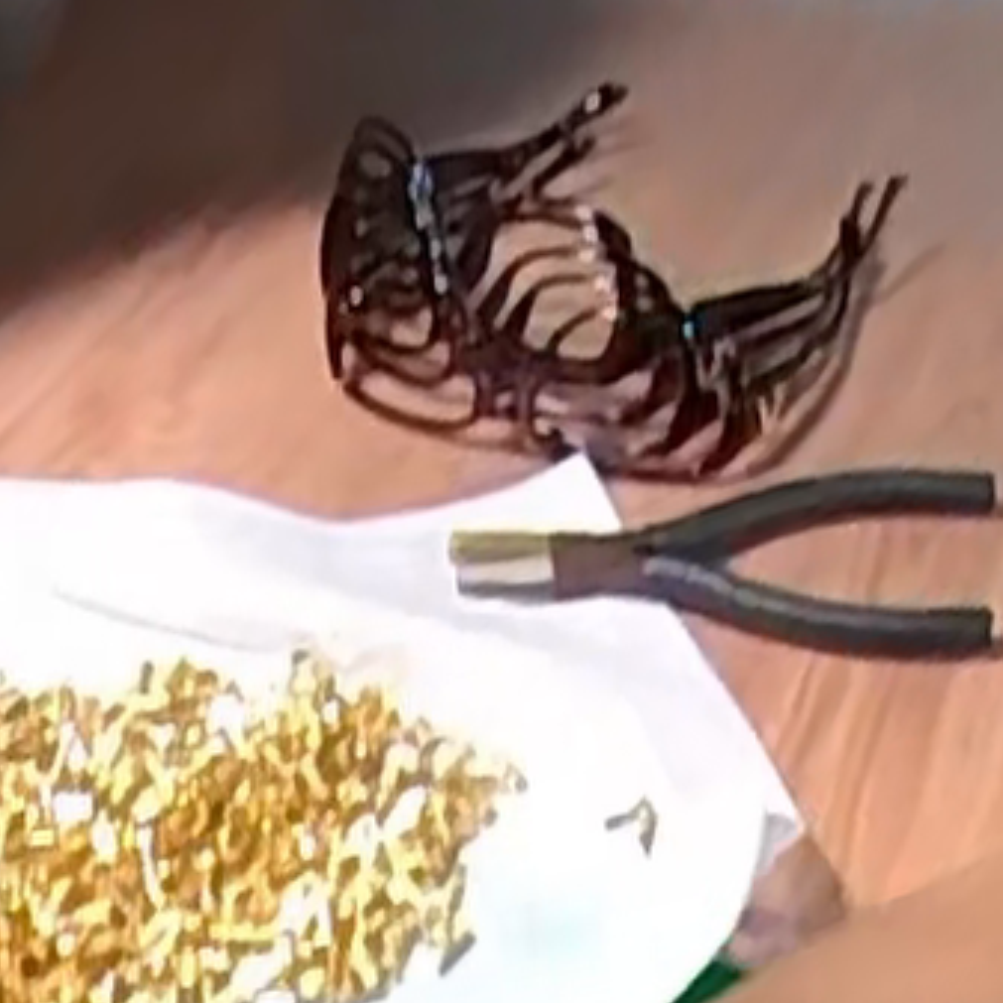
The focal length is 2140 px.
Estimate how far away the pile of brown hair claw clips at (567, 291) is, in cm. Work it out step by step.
Edge pixels: (317, 248), (878, 244)
Physical span ~ 18.4 cm
Span in the image = sqrt((878 - 317)**2 + (248 - 244)**2) = 561 px
Distance = focal length * physical span / span in the image = 2140 * 18.4 / 561 = 70.2 cm
